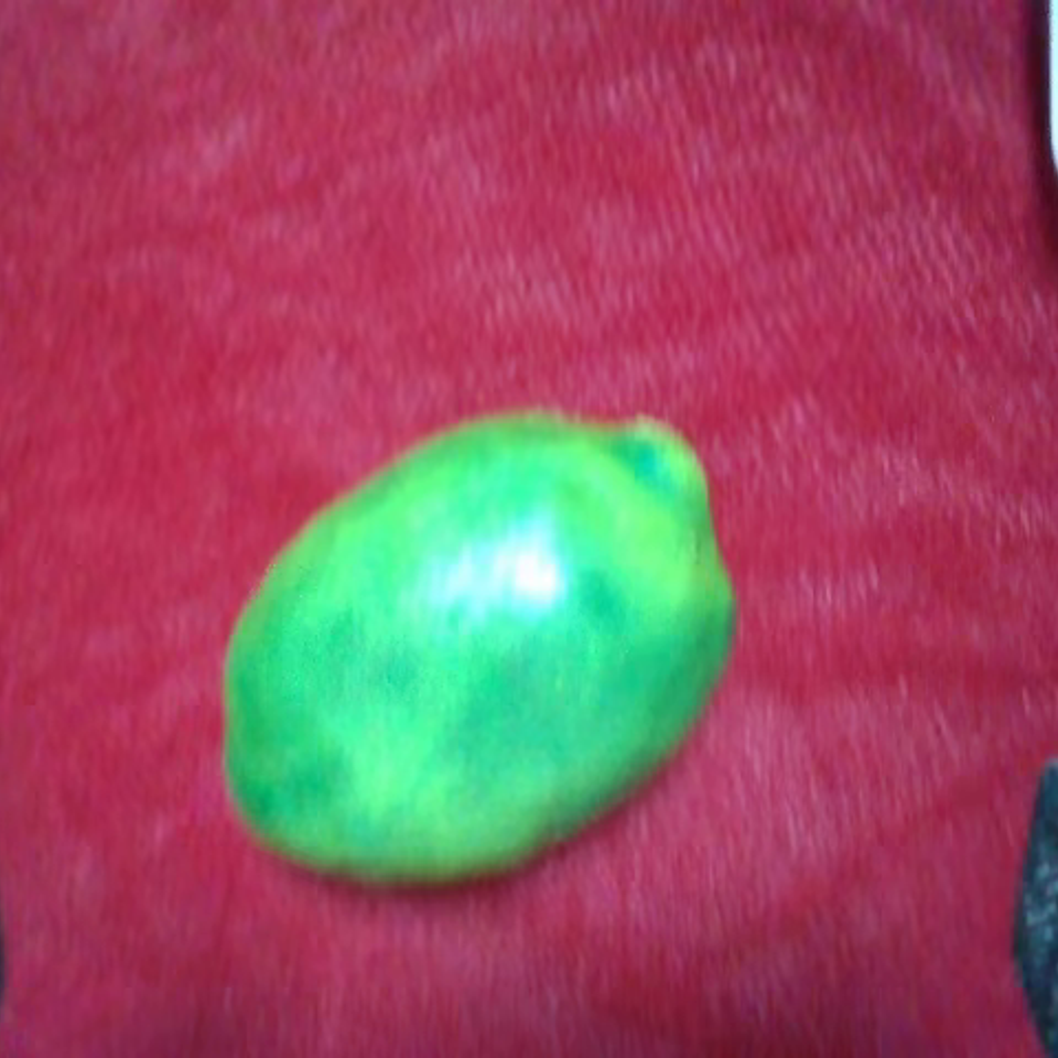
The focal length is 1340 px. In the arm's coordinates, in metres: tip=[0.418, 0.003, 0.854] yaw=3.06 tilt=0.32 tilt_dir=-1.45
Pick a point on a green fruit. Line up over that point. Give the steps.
Green fruit: at (490, 638)
Where the gripper would land: (497, 717)
Offset right in the picture ≈ -0.001 m
Offset up in the picture ≈ 0.011 m
Picture right, in the arm's axes = (cos(yaw), sin(yaw)) = (cos(3.06), sin(3.06)) = (-0.997, 0.082)
Picture up, in the arm's axes = (-sin(yaw), cos(yaw)) = (-0.082, -0.997)
Move = offset right × picture right + offset up × picture up = -0.001 × (-0.997, 0.082) + 0.011 × (-0.082, -0.997) = (0.000, -0.011) m
Target = tip + move = (0.418, 0.003) + (0.000, -0.011) = (0.418, -0.008) m
Distance to move = √(0.000² + (-0.011)²) = 0.011 m
Lined up to begin with (within 0.02 m)? 0.011 < 0.02, so yes
